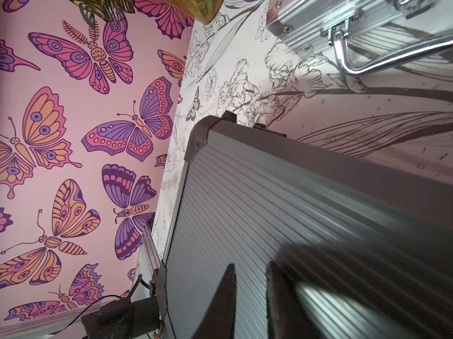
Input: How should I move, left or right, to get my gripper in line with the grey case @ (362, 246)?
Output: Right
